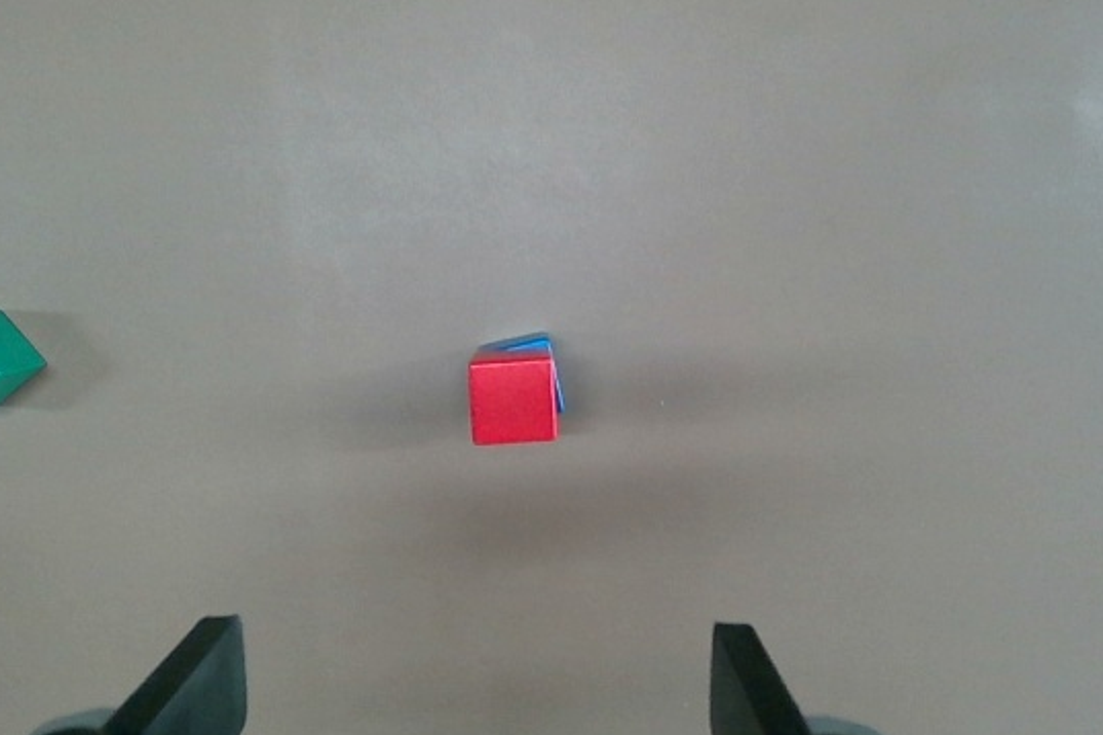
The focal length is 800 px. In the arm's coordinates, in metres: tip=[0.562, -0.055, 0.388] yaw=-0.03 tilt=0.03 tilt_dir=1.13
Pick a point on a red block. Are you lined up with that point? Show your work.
Red block: at (512, 387)
Going straight down, the gripper lands at: (507, 409)
Gap right in the image ≈ 0.003 m
Gap up in the image ≈ 0.012 m
Image right, in the arm's axes = (cos(yaw), sin(yaw)) = (cos(-0.03), sin(-0.03)) = (1.000, -0.030)
Image up, in the arm's axes = (-sin(yaw), cos(yaw)) = (0.030, 1.000)
Move = gap right × image right + gap up × image up = 0.003 × (1.000, -0.030) + 0.012 × (0.030, 1.000) = (0.003, 0.012) m
New position = tip + move = (0.562, -0.055) + (0.003, 0.012) = (0.565, -0.043) m
Distance to move = √(0.003² + 0.012²) = 0.012 m
Lined up (within 0.02 m)? 0.012 < 0.02, so yes
